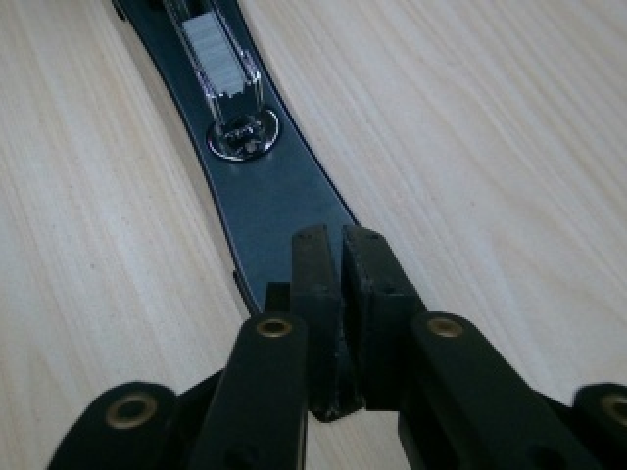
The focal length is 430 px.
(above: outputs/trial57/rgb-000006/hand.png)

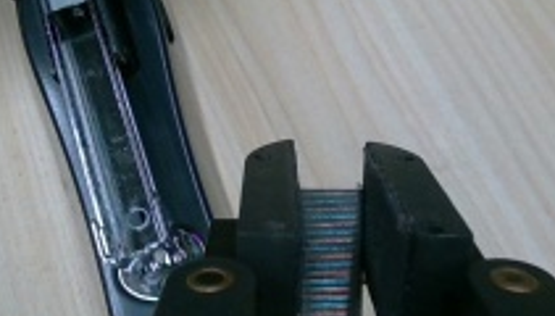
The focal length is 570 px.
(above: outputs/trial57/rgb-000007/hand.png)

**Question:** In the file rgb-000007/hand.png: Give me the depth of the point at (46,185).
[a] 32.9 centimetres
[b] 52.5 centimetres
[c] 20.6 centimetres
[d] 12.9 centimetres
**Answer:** c

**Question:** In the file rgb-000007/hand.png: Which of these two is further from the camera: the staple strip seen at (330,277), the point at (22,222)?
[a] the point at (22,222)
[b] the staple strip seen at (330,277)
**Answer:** a

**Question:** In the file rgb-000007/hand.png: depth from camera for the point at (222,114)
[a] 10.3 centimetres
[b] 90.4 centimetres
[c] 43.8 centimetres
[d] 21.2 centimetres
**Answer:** d

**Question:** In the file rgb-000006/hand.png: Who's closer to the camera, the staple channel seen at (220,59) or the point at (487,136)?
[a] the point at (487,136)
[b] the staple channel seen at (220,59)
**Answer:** b

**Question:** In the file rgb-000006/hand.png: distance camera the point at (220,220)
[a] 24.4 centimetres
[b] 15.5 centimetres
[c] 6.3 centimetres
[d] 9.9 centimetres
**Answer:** b

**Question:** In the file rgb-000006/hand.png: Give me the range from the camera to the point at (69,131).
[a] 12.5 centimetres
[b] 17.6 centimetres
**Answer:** b

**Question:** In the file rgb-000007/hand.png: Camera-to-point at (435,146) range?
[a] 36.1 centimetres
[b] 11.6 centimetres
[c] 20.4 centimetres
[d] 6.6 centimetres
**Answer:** c

